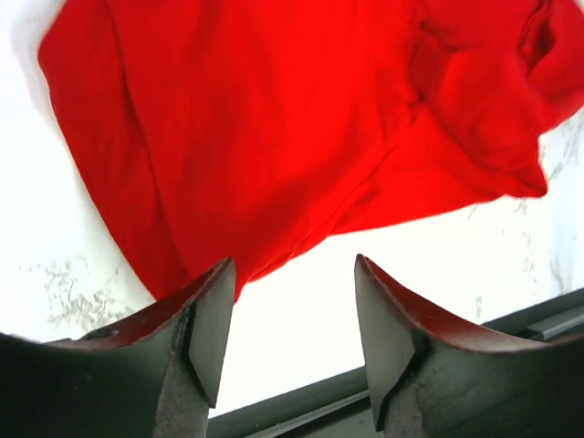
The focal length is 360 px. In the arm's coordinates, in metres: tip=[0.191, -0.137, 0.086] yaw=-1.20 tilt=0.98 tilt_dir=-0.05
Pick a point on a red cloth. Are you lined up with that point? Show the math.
Red cloth: at (250, 130)
Spot straight below the gripper: (245, 253)
Gap right in the picture ~ 0.005 m
Gap up in the picture ~ 0.069 m
Picture right, in the arm's axes = (cos(yaw), sin(yaw)) = (cos(-1.20), sin(-1.20)) = (0.362, -0.932)
Picture up, in the arm's axes = (-sin(yaw), cos(yaw)) = (0.932, 0.362)
Move = gap right * picture right + gap up * picture up = 0.005 * (0.362, -0.932) + 0.069 * (0.932, 0.362) = (0.066, 0.020) m
Goal = tip + move = (0.191, -0.137) + (0.066, 0.020) = (0.257, -0.117) m
Length of the move = sqrt(0.066**2 + 0.020**2) = 0.069 m
Lined up (within 0.02 m)? 0.069 >= 0.02, so no
